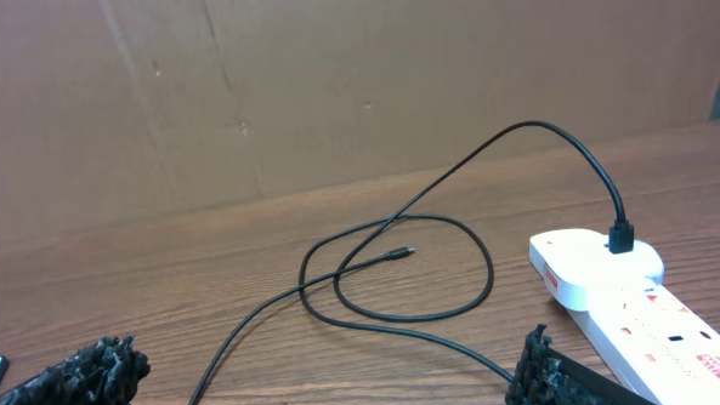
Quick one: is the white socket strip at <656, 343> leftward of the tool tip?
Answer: no
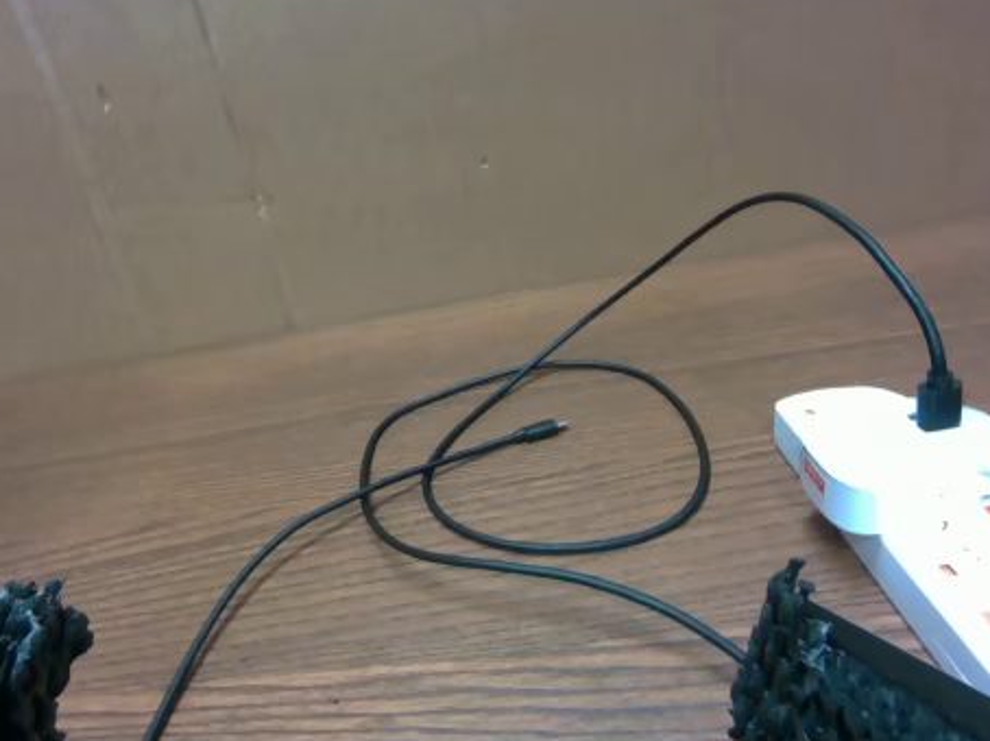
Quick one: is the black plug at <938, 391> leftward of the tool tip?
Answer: no
